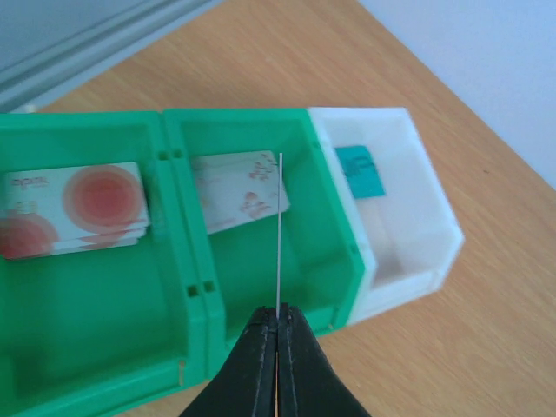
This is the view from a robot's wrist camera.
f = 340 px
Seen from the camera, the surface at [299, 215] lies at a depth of 30.4 centimeters.
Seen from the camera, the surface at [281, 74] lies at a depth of 40.0 centimeters.
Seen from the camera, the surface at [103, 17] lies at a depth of 36.1 centimeters.
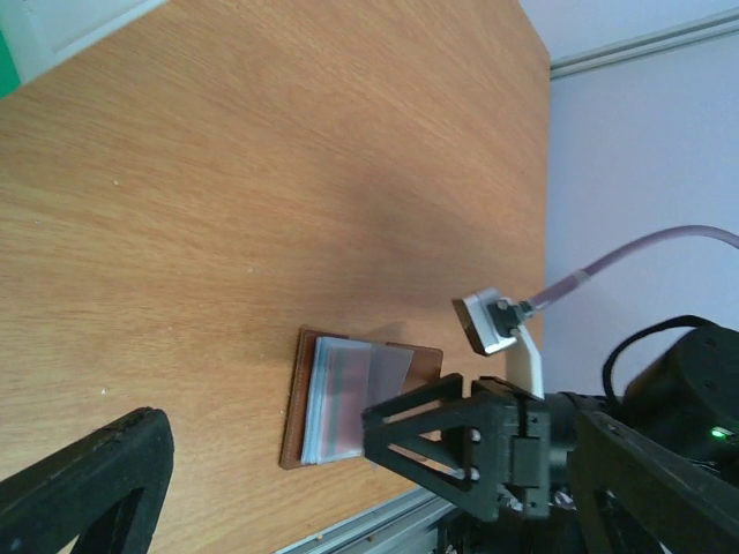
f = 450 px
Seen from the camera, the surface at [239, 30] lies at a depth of 30.3 centimeters.
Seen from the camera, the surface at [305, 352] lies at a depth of 34.1 centimeters.
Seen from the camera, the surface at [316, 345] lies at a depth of 34.5 centimeters.
